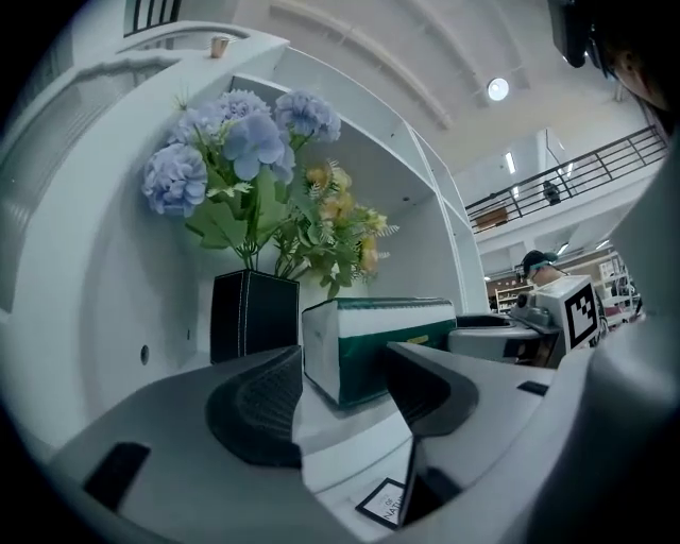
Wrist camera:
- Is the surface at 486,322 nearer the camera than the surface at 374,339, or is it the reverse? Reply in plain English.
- Pretty sure it's the surface at 374,339.
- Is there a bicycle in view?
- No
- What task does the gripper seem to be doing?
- It seems to be picking up or placing a box-shaped object on a shelf.
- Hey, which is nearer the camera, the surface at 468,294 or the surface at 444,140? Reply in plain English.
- The surface at 468,294 is closest.
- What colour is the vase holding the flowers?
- Black
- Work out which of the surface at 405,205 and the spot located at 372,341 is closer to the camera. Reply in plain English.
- The spot located at 372,341 sits closer.
